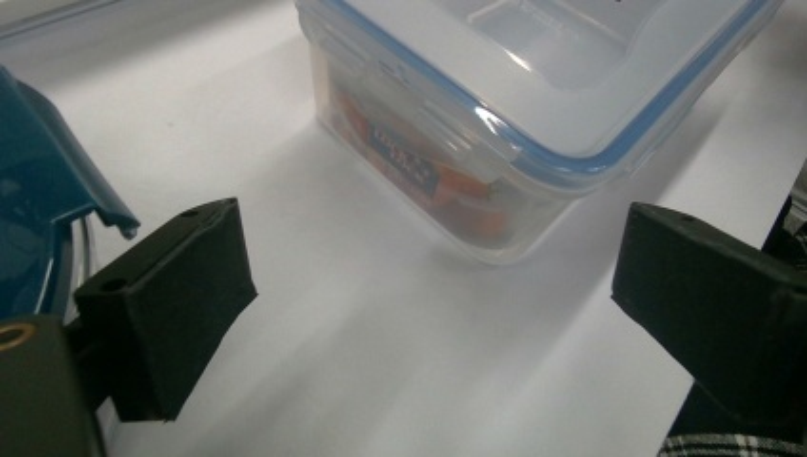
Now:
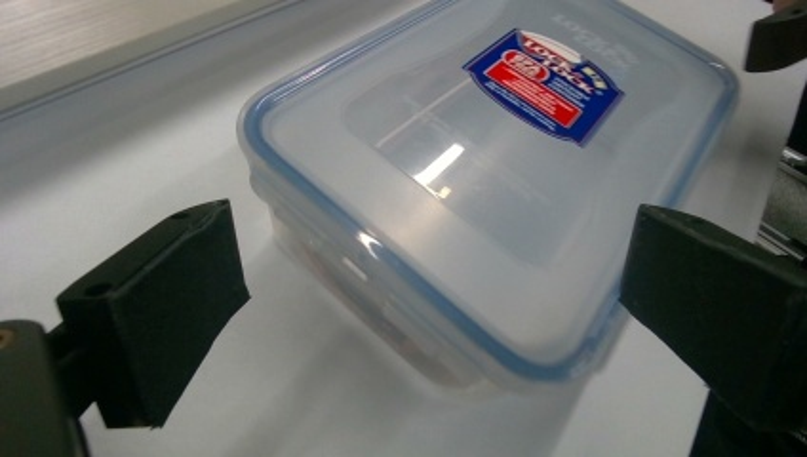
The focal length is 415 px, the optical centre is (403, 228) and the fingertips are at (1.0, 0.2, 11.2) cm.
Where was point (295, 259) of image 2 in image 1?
[335, 133]
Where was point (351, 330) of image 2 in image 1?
[387, 203]
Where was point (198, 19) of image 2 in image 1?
out of view
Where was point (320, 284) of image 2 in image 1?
[357, 154]
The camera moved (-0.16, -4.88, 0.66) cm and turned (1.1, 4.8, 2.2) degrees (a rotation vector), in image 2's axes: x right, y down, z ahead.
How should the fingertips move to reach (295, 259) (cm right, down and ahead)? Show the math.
Same point in image 1: (335, 133)
Lens distortion: small
Without the rotation = (335, 133) rotated by (-1.1, -4.8, -2.2) degrees = (296, 143)
Parallax in y = 143 - 259 = -116 px
Pixels from centre = 143 - 228 = -85 px
Depth = (focal length * move down - pixels from centre * move ahead) / parallax = (415 * (-4.88) - (-85) * 0.66) / (-116) = (-2025.2 - (-56.1)) / (-116) = -1969.1 / (-116) = 17.0 cm
Right of the camera = (x - centre x) * depth / focal length = (295 - 403) * 17.0 / 415 = -4.4 cm
Down from the camera = (y - centre y) * depth / focal length = (259 - 228) * 17.0 / 415 = 1.3 cm
From the fingertips = (right, down, depth) - fingertips = (-4.4, 1.3, 17.0) - (1.0, 0.2, 11.2) = (-5.4, 1.1, 5.8) cm
Between the fingers? no
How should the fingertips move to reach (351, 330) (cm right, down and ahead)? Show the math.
Same point in image 1: (387, 203)
Lens distortion: small
Without the rotation = (387, 203) rotated by (-1.1, -4.8, -2.2) degrees = (351, 212)
Parallax in y = 212 - 330 = -118 px
Pixels from centre = 212 - 228 = -16 px
Depth = (focal length * move down - pixels from centre * move ahead) / parallax = (415 * (-4.88) - (-16) * 0.66) / (-118) = (-2025.2 - (-10.56)) / (-118) = -2014.64 / (-118) = 17.1 cm
Right of the camera = (x - centre x) * depth / focal length = (351 - 403) * 17.1 / 415 = -2.1 cm
Down from the camera = (y - centre y) * depth / focal length = (330 - 228) * 17.1 / 415 = 4.2 cm
From the fingertips = (right, down, depth) - fingertips = (-2.1, 4.2, 17.1) - (1.0, 0.2, 11.2) = (-3.1, 4.0, 5.9) cm
Between the fingers? no
